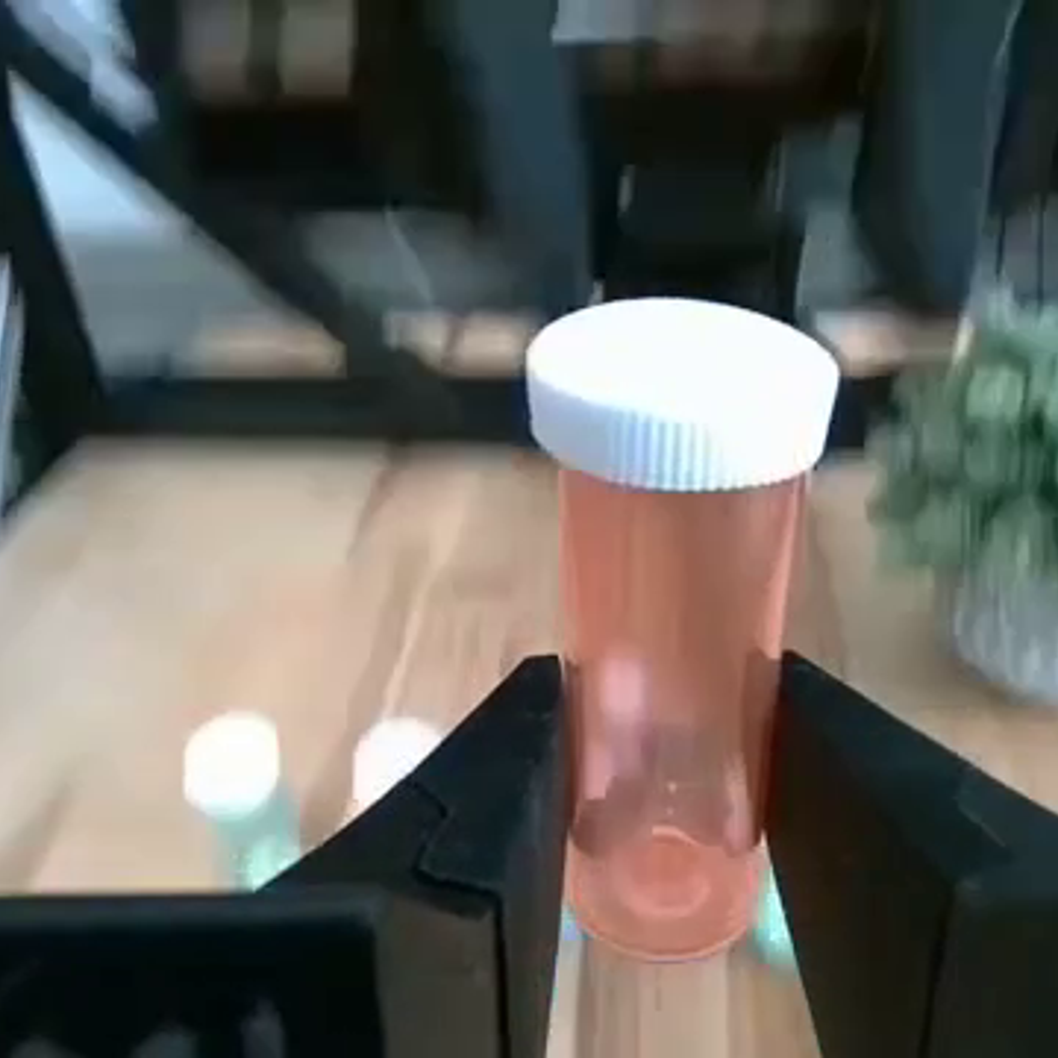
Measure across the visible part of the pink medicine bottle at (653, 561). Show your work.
Real span ≈ 6.7 cm
Opposite edges: (596, 935), (693, 301)
Span in the image = sqrt((693 - 596)^2 + (935 - 301)^2) = 641 px
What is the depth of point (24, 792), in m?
0.35
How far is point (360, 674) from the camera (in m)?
0.39
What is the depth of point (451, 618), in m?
0.42
